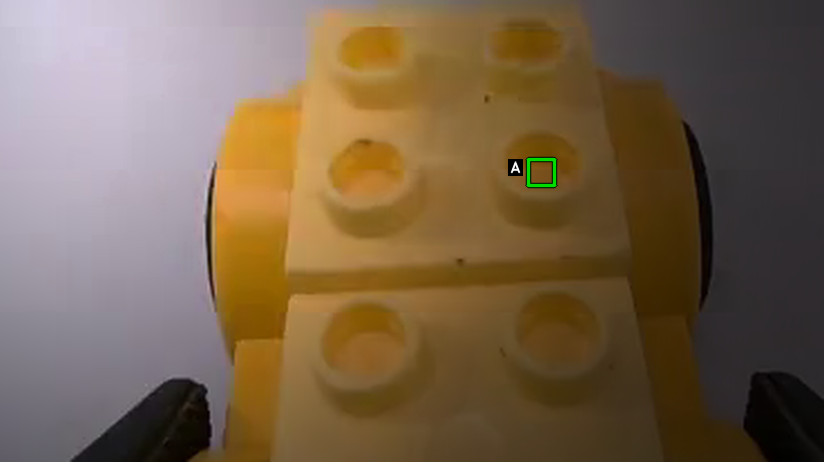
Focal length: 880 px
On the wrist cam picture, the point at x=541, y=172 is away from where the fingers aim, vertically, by 30 mm up.
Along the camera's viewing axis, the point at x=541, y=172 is 85 mm out.
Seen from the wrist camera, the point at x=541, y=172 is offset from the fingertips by 5 mm right.
